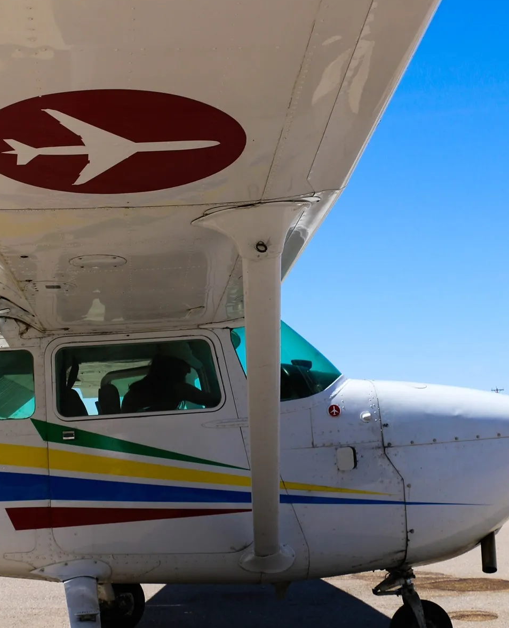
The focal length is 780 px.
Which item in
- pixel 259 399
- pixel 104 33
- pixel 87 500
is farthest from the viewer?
pixel 87 500

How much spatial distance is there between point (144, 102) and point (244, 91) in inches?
13.0

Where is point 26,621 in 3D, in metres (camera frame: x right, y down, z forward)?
(-2.11, 2.85, 7.22)

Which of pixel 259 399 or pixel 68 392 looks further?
pixel 68 392

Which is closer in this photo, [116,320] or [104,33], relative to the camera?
[104,33]

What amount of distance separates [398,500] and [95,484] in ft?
6.68

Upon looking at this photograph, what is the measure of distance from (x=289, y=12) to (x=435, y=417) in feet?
12.6

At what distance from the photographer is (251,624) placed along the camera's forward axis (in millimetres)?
7138

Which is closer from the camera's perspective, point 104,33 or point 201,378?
point 104,33

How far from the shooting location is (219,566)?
5.11m

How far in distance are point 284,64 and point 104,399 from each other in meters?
3.41

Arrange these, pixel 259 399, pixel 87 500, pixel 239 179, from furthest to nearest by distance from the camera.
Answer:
1. pixel 87 500
2. pixel 259 399
3. pixel 239 179

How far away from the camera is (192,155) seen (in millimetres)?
2924

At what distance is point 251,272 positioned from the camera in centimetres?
382

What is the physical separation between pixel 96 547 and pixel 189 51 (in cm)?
365

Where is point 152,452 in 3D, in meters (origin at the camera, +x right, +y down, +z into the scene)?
(-0.68, 0.92, 5.18)

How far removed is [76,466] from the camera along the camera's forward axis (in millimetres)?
5123

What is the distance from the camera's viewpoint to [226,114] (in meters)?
2.66

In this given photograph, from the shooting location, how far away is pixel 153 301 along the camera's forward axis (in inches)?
195

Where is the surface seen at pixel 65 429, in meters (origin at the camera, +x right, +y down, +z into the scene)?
(-1.26, 0.77, 5.19)

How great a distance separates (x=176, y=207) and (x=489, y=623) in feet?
16.5

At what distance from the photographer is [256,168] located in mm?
3099

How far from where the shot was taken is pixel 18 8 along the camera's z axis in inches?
80.8
